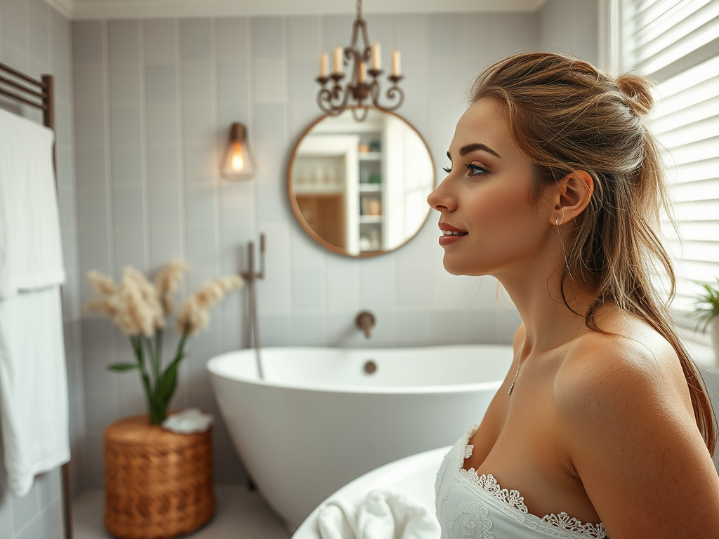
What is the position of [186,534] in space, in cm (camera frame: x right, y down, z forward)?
(-75, 115, 240)

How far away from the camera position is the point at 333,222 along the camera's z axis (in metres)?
2.91

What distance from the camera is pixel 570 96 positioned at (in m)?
0.79

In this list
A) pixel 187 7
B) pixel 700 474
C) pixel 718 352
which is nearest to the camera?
pixel 700 474

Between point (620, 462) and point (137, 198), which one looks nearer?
point (620, 462)

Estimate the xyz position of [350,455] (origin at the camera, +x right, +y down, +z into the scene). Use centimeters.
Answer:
(-4, 72, 215)

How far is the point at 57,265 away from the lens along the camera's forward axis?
2162mm

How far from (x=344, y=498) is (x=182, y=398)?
1842mm

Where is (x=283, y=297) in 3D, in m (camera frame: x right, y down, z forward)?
(-0.40, 0.15, 2.91)

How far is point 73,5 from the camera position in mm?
2746

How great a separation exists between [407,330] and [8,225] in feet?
6.16

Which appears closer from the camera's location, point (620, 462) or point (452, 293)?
point (620, 462)

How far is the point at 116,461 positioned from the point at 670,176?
94.1 inches

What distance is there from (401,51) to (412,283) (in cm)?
122

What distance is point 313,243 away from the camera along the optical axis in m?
2.91

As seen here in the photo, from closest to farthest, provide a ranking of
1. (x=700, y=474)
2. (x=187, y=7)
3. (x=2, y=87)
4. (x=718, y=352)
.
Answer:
(x=700, y=474) → (x=718, y=352) → (x=2, y=87) → (x=187, y=7)

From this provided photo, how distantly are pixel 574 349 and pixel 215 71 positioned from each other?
261 cm

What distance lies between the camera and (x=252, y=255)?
9.30 feet

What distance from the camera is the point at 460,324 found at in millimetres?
2973

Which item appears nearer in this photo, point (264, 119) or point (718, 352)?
point (718, 352)

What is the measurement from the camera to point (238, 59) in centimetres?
283

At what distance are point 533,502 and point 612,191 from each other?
0.45 meters

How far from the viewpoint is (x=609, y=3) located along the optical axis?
2.15 m
